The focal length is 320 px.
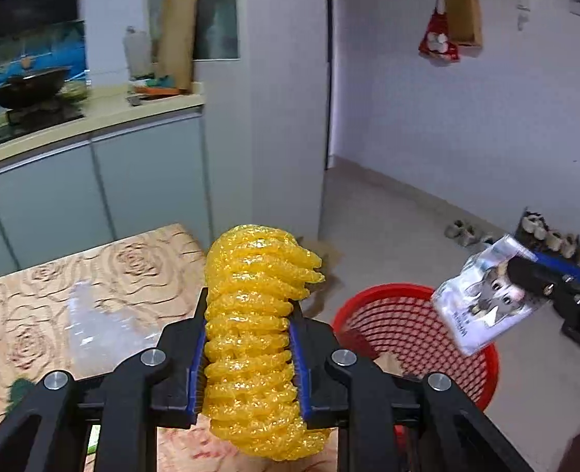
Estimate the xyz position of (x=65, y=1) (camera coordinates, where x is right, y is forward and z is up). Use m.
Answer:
(-0.845, 0.756, 0.927)

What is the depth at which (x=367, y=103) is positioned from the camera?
2.050 m

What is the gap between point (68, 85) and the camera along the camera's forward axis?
1003 mm

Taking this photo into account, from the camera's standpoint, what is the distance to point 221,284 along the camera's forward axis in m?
0.093

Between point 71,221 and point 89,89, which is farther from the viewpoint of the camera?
point 89,89

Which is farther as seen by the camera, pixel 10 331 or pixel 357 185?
pixel 357 185

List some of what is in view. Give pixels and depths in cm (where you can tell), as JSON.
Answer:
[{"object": "yellow foam fruit net", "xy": [255, 332]}, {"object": "basket", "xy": [405, 327], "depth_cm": 41.2}]

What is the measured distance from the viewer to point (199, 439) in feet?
0.697

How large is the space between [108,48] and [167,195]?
2.571ft

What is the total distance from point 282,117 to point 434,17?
52.54 inches

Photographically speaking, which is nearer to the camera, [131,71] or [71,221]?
[71,221]

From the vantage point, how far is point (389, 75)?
1.827 m

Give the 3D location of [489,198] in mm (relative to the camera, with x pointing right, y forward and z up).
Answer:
(1219, 1650, 206)

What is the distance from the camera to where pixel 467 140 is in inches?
64.10

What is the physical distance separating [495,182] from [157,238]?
184.8cm

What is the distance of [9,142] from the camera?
60.1cm

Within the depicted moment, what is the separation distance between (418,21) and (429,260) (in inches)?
54.81

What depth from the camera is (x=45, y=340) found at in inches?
10.29
